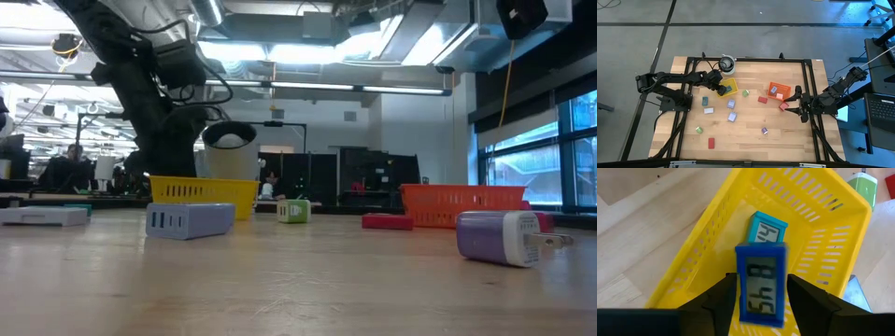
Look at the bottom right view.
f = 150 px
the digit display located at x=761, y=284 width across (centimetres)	2.1
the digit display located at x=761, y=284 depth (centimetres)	10.6
